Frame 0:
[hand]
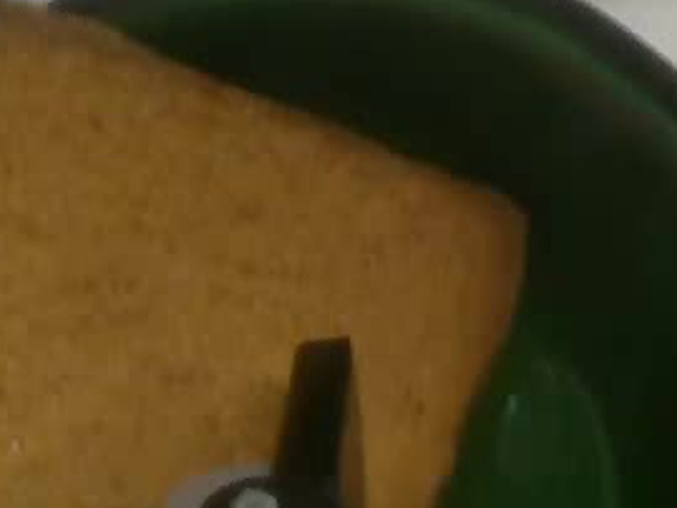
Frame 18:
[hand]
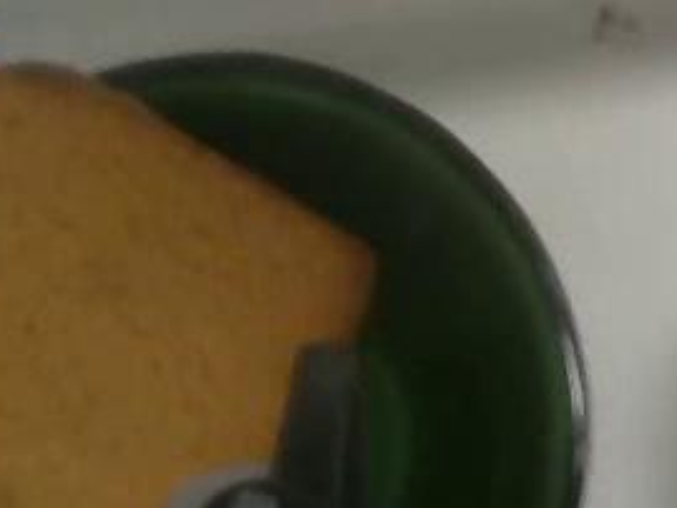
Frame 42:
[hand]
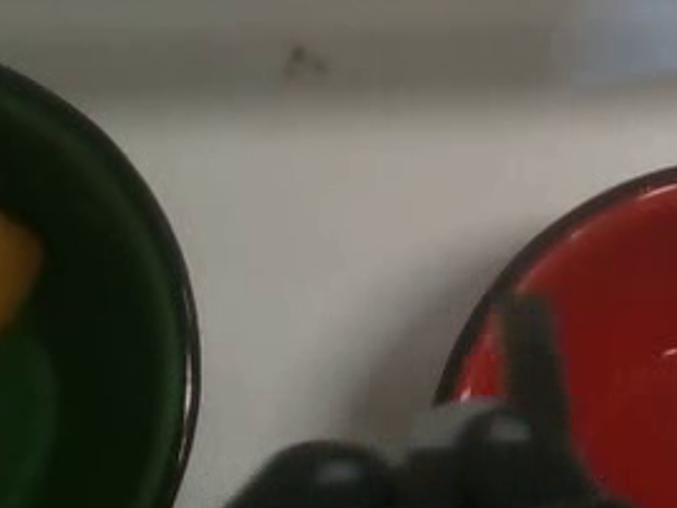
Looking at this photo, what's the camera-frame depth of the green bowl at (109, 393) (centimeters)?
Depth: 36.3 centimetres.
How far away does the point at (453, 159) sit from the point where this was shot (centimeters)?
It's roughly 41.5 centimetres from the lens.
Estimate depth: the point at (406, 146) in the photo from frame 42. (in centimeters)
I'd say 41.5 centimetres.
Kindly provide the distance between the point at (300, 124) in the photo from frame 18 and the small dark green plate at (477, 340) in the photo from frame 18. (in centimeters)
Somewhere around 6.0 centimetres.
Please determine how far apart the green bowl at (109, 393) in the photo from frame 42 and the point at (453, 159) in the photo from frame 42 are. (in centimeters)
It comes to 11.5 centimetres.
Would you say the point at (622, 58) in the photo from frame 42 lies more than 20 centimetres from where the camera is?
yes
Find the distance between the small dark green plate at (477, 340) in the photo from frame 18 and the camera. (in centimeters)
That's 32.7 centimetres.
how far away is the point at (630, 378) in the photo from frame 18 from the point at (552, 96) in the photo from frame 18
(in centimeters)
About 7.2 centimetres.
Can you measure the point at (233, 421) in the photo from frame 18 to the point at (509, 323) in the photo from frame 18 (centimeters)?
Close to 6.5 centimetres.
